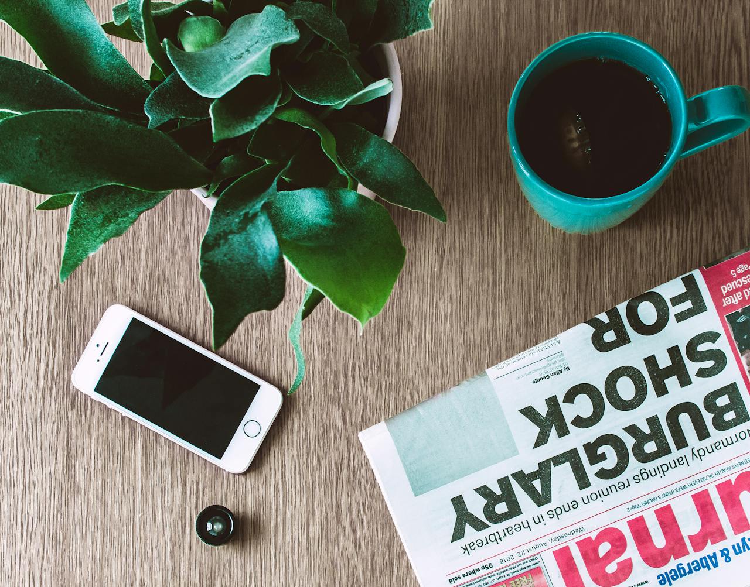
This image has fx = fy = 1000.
[INFO] the black coffee near x=595, y=129 est. width: 76 mm
[INFO] est. length of the white smartphone near x=177, y=388: 125 mm
[INFO] point-to-point distance the white plant pot near x=391, y=115–the black coffee near x=595, y=129: 116 mm
[INFO] gripper opening for the mug rim near x=610, y=198: 91 mm
[INFO] measured distance the white smartphone near x=177, y=388 to the green leaf near x=242, y=253: 221 mm
[INFO] distance camera to the mug rim near x=610, y=198: 508 mm
